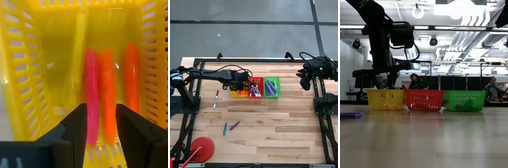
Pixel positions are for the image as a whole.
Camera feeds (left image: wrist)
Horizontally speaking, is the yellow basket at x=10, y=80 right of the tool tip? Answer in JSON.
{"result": false}
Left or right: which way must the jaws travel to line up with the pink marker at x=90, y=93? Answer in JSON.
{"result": "left"}
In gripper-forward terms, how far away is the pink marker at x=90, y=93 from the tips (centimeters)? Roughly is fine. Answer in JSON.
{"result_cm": 2}
